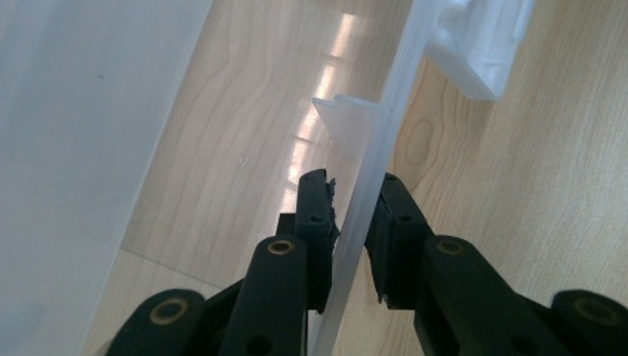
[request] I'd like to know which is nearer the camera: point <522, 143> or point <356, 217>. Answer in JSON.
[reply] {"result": "point <356, 217>"}
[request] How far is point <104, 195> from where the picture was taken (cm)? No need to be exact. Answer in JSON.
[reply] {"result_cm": 19}
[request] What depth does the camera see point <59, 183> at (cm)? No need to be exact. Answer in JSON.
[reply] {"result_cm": 20}
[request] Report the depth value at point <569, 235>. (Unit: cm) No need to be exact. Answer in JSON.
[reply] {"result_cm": 16}
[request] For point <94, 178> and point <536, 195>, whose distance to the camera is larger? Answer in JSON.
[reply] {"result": "point <94, 178>"}
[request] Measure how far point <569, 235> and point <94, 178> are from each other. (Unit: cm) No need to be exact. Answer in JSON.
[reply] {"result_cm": 26}
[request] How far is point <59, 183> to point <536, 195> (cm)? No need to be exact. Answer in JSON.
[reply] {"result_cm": 27}
